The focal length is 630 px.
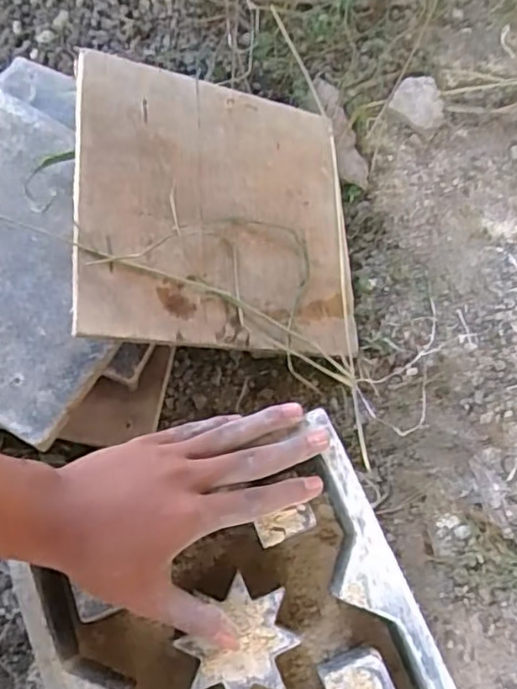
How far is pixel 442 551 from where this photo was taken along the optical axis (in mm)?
530

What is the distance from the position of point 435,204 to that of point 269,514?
378mm

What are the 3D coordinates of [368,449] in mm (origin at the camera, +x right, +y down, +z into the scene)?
(97, 93, 561)

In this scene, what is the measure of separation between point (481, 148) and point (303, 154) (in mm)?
196

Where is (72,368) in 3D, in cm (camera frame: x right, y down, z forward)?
(-14.8, 1.9, 50.4)

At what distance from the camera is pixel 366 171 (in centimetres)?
64.7

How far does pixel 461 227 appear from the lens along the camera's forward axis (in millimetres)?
629

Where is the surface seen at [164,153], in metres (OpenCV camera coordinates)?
(-0.078, -0.159, 0.530)

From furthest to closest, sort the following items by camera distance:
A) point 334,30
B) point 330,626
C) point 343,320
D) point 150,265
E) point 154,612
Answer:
point 334,30 > point 343,320 > point 150,265 > point 330,626 > point 154,612

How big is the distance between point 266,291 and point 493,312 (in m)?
0.225

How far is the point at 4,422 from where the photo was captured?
48.7 centimetres

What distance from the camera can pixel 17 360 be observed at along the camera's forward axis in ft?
1.647

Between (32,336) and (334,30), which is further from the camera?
(334,30)

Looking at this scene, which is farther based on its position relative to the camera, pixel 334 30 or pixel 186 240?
pixel 334 30

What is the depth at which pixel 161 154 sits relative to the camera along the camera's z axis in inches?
20.77

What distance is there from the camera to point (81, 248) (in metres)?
0.474

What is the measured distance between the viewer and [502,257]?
621 millimetres

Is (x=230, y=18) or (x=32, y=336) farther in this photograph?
(x=230, y=18)

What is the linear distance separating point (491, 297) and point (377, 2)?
344 mm

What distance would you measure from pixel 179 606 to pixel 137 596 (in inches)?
1.01

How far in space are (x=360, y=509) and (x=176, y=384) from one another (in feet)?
0.741

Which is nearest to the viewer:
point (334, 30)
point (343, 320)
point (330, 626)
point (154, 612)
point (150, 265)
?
point (154, 612)

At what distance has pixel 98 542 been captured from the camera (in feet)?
1.192
